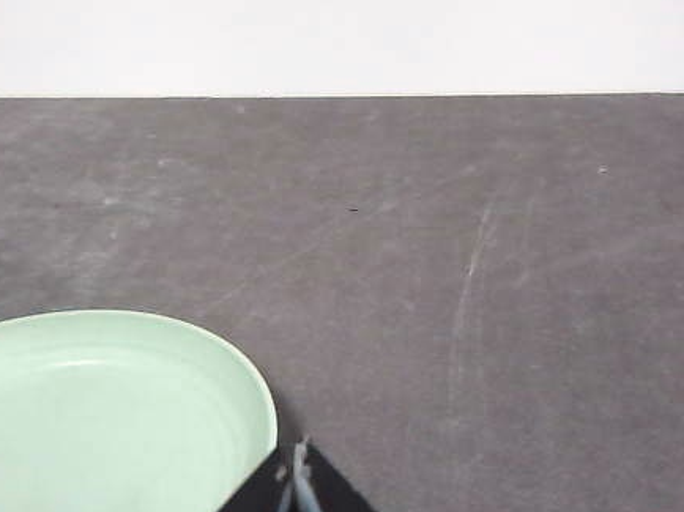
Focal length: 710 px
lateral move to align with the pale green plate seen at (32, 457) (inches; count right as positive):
-4
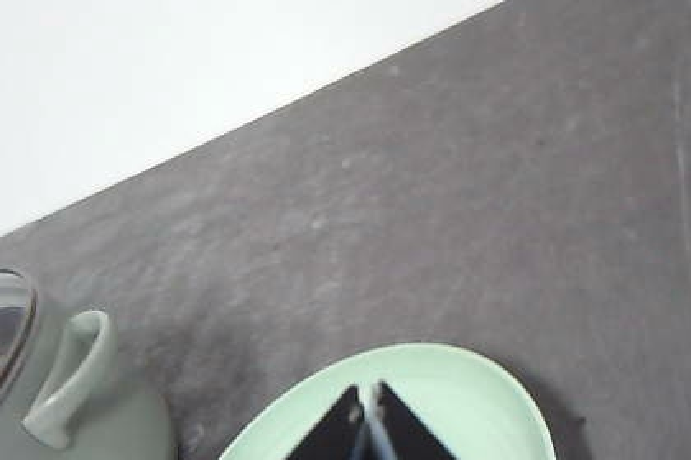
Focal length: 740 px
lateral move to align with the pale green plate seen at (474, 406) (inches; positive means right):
2
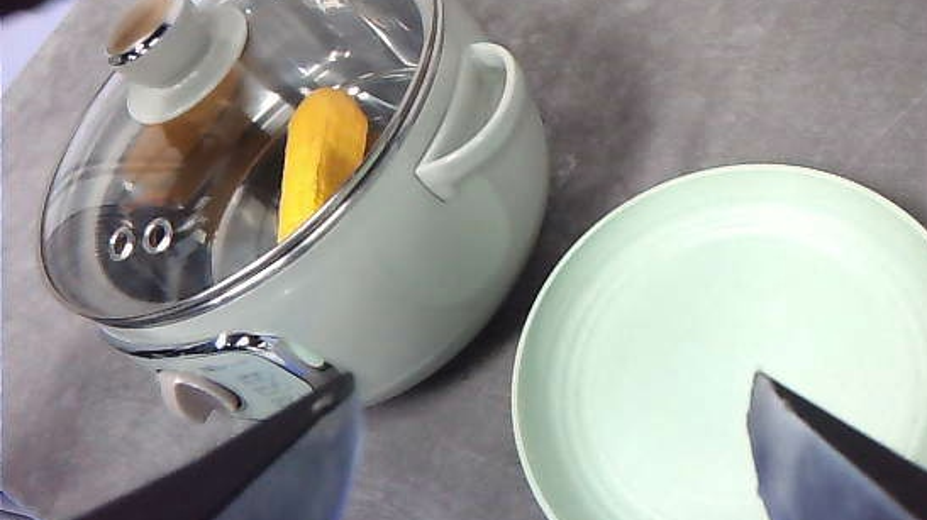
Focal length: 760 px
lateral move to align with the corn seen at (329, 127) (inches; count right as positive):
-5
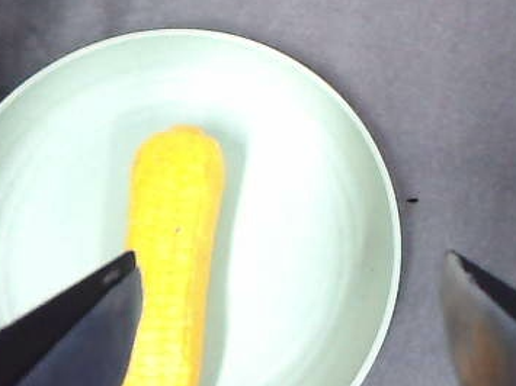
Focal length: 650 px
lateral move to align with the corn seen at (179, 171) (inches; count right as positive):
-2
